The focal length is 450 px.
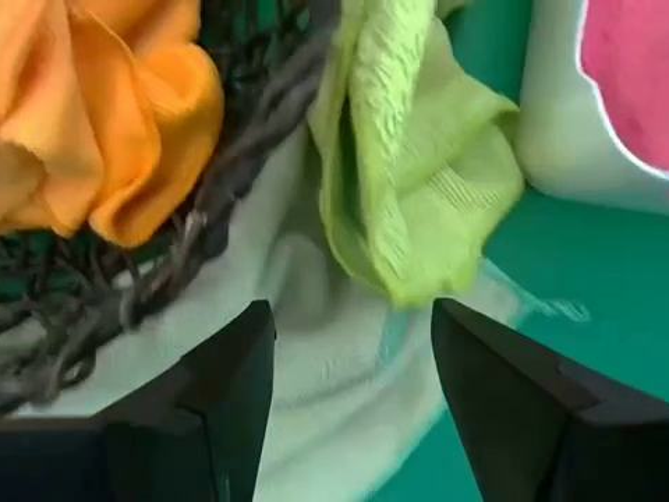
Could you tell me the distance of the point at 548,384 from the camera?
0.218 feet

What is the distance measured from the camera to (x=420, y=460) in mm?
211

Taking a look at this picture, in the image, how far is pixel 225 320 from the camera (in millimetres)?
150

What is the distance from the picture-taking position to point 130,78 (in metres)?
0.153

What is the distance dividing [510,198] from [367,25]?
0.112 meters

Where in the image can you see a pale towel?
(308, 347)

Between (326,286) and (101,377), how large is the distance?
3.40 inches

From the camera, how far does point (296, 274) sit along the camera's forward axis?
0.572 feet

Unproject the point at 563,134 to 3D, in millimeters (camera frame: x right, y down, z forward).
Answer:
(87, -44, 176)

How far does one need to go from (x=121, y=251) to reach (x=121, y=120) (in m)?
0.056

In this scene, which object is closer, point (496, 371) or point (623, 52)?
point (496, 371)

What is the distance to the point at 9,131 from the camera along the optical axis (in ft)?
0.423

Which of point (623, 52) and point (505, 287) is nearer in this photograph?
point (623, 52)

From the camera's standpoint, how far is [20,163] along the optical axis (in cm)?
14.8

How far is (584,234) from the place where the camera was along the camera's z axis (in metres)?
0.227

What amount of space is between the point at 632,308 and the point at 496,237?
0.074m

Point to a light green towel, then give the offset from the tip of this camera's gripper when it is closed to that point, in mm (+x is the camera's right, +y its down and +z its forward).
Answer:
(411,166), offset (25, -50, 62)

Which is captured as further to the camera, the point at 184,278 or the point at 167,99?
the point at 167,99

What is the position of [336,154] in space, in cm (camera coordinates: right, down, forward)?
(0.0, -2.9, 13.6)
